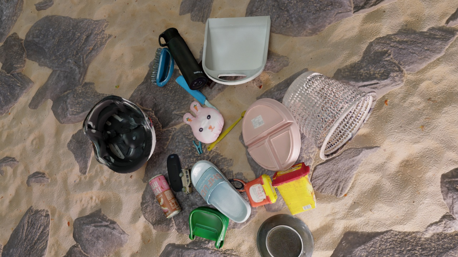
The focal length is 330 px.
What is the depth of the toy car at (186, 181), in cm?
112.5
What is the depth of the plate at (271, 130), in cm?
99.2
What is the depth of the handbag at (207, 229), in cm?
107.3
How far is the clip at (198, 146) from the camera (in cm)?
113.9
